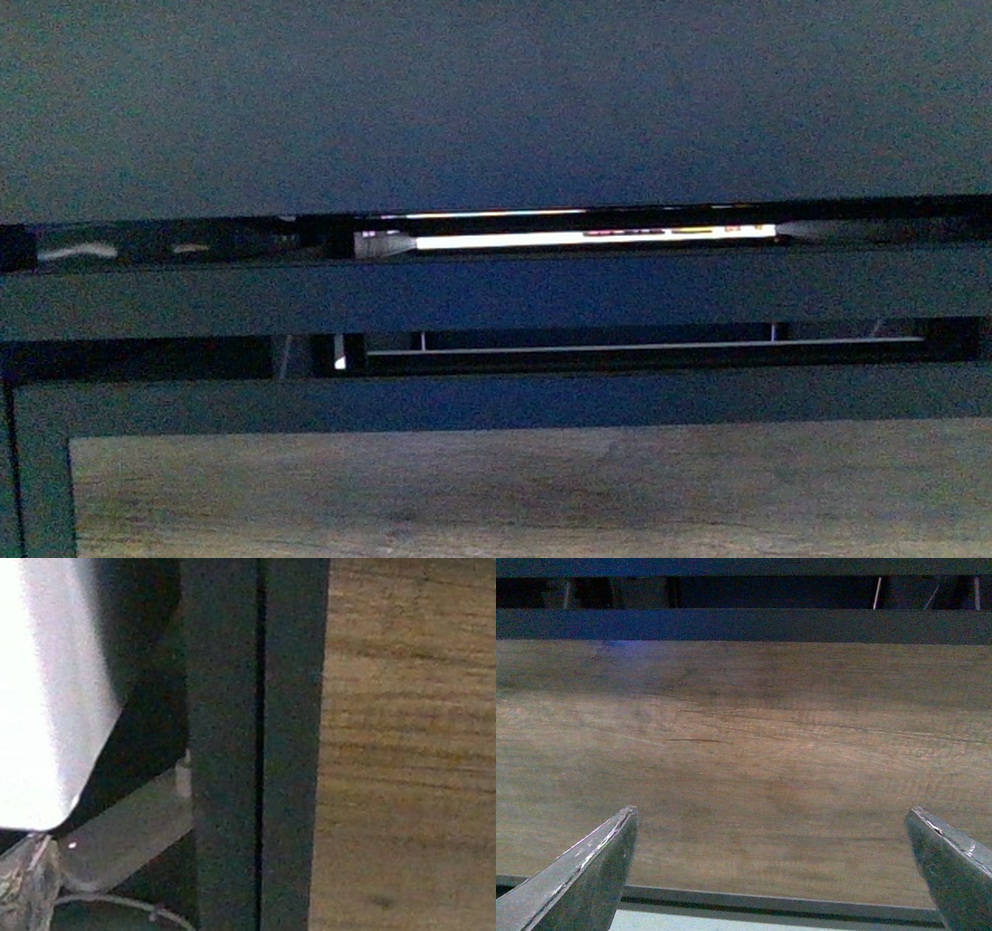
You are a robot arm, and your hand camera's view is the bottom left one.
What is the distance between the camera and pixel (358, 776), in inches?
Approximately 15.5 in.
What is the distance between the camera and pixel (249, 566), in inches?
Approximately 12.8 in.
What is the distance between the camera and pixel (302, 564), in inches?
Approximately 12.8 in.
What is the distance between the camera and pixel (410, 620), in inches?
Approximately 13.2 in.
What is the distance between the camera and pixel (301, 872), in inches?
Approximately 17.4 in.
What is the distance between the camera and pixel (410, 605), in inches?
Approximately 13.0 in.
